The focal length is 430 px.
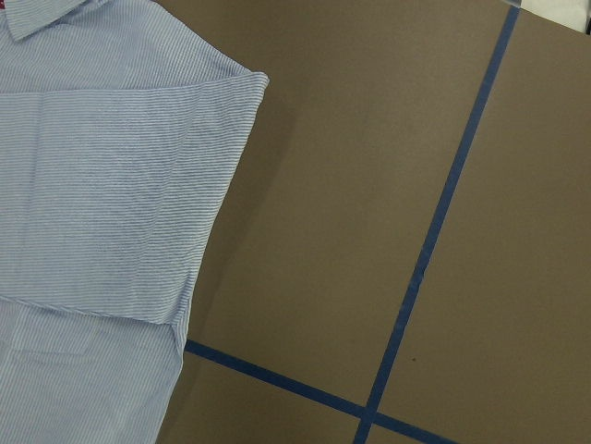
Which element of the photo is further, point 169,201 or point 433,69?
point 433,69

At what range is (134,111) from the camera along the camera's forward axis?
0.380m

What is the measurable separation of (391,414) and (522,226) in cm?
20.0

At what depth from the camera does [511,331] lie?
0.370m

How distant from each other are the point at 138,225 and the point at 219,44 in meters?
0.179

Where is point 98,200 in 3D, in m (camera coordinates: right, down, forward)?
(-0.170, -0.017, 0.367)

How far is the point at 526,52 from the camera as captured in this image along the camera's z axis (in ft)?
1.309

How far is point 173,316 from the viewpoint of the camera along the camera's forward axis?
1.160 feet

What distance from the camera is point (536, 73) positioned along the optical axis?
397mm

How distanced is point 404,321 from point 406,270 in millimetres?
43

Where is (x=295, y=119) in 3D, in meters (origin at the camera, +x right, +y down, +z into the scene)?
(-0.002, -0.091, 0.386)

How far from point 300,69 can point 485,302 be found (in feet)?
0.868

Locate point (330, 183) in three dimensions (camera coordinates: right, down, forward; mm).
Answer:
(30, -33, 379)

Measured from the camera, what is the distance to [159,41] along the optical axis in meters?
0.389

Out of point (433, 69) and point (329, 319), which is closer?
point (329, 319)

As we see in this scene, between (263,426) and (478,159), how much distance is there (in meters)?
0.298

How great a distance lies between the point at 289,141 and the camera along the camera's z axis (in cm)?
38.4

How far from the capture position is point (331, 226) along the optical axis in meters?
0.375

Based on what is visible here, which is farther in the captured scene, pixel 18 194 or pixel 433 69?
pixel 433 69

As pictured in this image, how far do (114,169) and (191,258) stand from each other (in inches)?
4.20

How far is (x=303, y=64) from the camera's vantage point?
1.285ft
